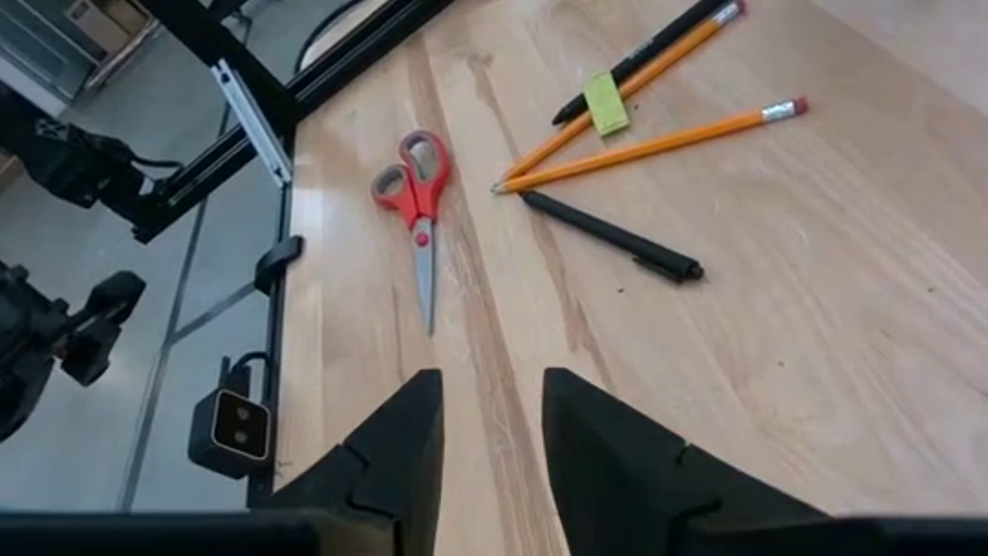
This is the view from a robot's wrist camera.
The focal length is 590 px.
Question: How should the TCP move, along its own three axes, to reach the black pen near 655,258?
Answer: Right by 10.1 centimeters; down by 3.3 centimeters; forward by 18.9 centimeters

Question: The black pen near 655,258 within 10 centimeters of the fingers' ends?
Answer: No

